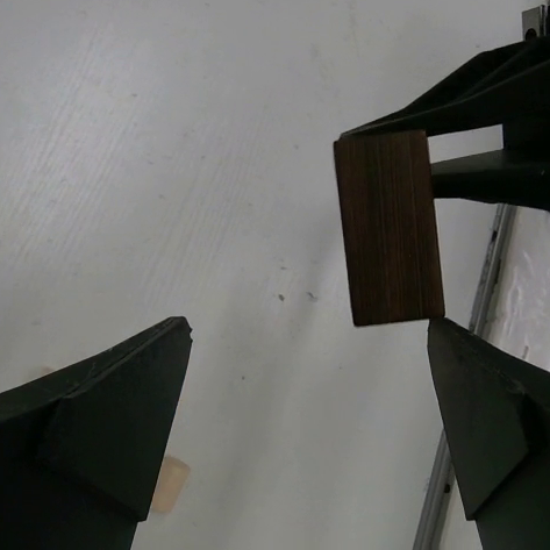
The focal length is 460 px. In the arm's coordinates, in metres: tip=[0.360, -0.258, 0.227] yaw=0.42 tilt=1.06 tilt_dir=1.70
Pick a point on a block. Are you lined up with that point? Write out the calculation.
Block: pixel (390, 223)
Where the gripper would land if lowered vertically: (185, 327)
Gap right in the picture ≈ 0.021 m
Gap up in the picture ≈ 0.032 m
Picture right, in the arm's axes = (cos(yaw), sin(yaw)) = (cos(0.42), sin(0.42)) = (0.913, 0.408)
Picture up, in the arm's axes = (-sin(yaw), cos(yaw)) = (-0.408, 0.913)
Move = gap right × picture right + gap up × picture up = 0.021 × (0.913, 0.408) + 0.032 × (-0.408, 0.913) = (0.006, 0.038) m
Target = tip + move = (0.360, -0.258) + (0.006, 0.038) = (0.366, -0.220) m
Length of the move = √(0.006² + 0.038²) = 0.038 m
Lined up (within 0.02 m)? 0.038 ≥ 0.02, so no
